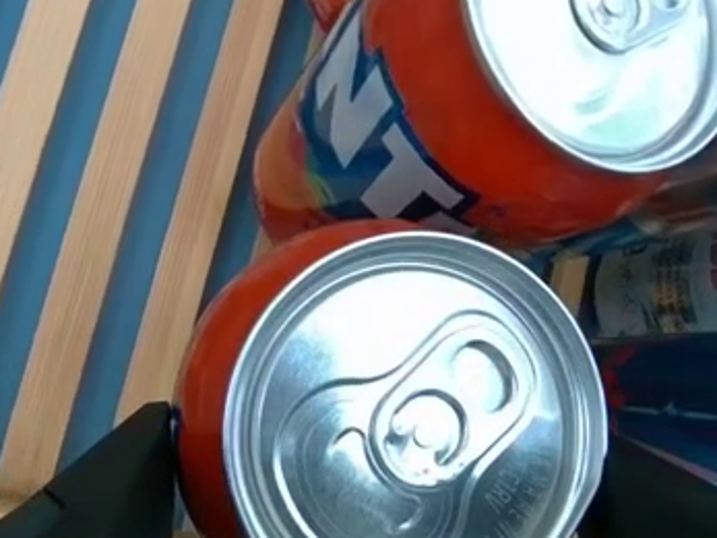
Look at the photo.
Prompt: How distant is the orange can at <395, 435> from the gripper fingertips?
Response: 0.025 m.

